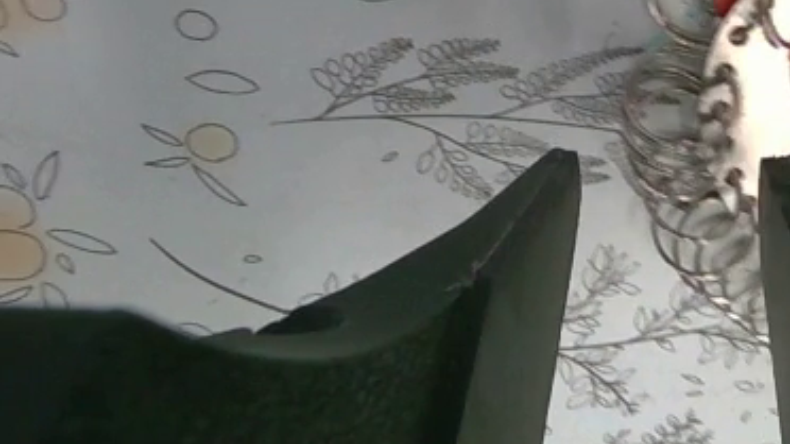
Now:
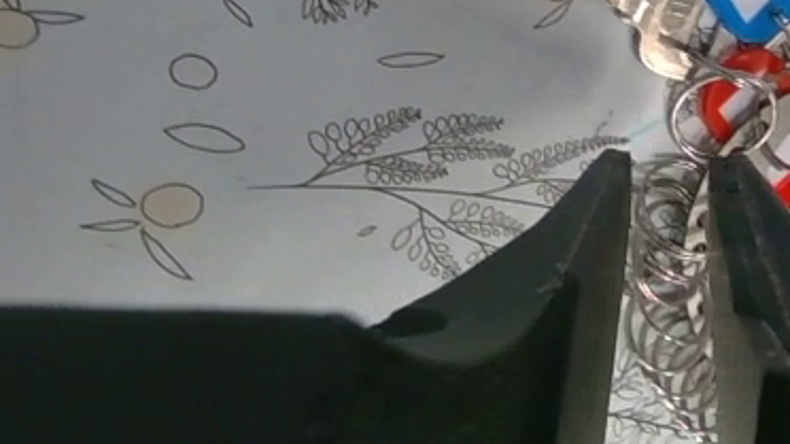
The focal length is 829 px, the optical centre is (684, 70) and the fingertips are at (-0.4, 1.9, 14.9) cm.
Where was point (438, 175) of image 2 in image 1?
[445, 100]
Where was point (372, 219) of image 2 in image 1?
[392, 146]
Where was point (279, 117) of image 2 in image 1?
[281, 59]
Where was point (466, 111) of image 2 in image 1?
[457, 36]
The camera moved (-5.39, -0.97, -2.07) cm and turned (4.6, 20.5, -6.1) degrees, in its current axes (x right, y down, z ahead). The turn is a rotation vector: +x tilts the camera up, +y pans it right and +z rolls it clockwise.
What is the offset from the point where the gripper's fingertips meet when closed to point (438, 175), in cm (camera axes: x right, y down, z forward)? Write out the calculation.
In image 1: (445, 100)
Lens distortion: small
Without the rotation = (445, 100) rotated by (-4.6, -20.5, 6.1) degrees = (60, 131)
Disparity in x = 60 − 438 = -378 px
Pixels from centre = 60 − 684 = -624 px
Depth = (focal length × move right − pixels from centre × move ahead) ÷ disparity = (829 × (-5.39) − (-624) × (-2.07)) ÷ (-378) = (-4468.31 − 1291.68) ÷ (-378) = -5759.99 ÷ (-378) = 15.2 cm
Right of the camera = (x − centre x) × depth ÷ focal length = (438 − 684) × 15.2 ÷ 829 = -4.5 cm
Down from the camera = (y − centre y) × depth ÷ focal length = (175 − 70) × 15.2 ÷ 829 = 1.9 cm
From the fingertips = (right, down, depth) − fingertips = (-4.5, 1.9, 15.2) − (-0.4, 1.9, 14.9) = (-4.1, 0.0, 0.3) cm
Between the fingers? maybe
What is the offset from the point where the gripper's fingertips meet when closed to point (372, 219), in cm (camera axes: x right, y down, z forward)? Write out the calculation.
In image 1: (392, 146)
Lens distortion: small
Without the rotation = (392, 146) rotated by (-4.6, -20.5, 6.1) degrees = (-28, 182)
Disparity in x = -28 − 372 = -400 px
Pixels from centre = -28 − 684 = -712 px
Depth = (focal length × move right − pixels from centre × move ahead) ÷ disparity = (829 × (-5.39) − (-712) × (-2.07)) ÷ (-400) = (-4468.31 − 1473.84) ÷ (-400) = -5942.15 ÷ (-400) = 14.9 cm
Right of the camera = (x − centre x) × depth ÷ focal length = (372 − 684) × 14.9 ÷ 829 = -5.6 cm
Down from the camera = (y − centre y) × depth ÷ focal length = (219 − 70) × 14.9 ÷ 829 = 2.7 cm
From the fingertips = (right, down, depth) − fingertips = (-5.6, 2.7, 14.9) − (-0.4, 1.9, 14.9) = (-5.2, 0.8, 0.0) cm
Between the fingers? no
